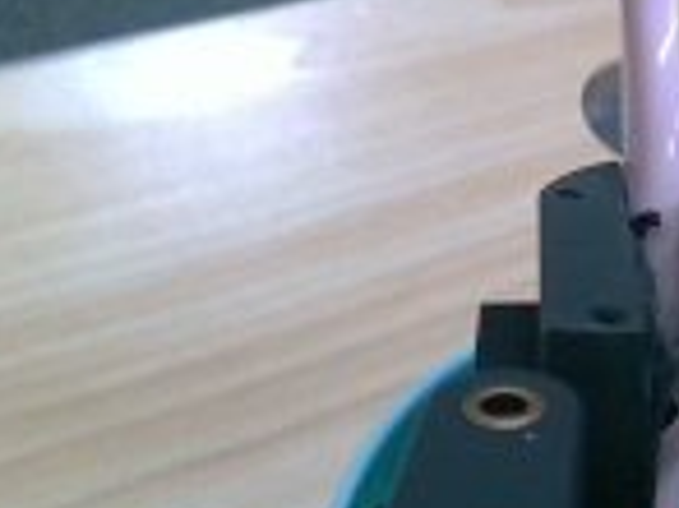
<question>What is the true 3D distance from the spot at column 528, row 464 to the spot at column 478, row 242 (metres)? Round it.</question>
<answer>~0.21 metres</answer>
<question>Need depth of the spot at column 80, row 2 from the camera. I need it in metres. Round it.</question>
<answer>~1.31 metres</answer>
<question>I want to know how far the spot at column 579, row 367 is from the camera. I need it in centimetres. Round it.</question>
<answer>~8 centimetres</answer>
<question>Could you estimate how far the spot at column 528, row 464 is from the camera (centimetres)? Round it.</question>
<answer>~7 centimetres</answer>
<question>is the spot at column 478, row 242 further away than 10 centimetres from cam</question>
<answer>Yep</answer>
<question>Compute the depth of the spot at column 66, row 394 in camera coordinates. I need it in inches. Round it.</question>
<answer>~10 inches</answer>
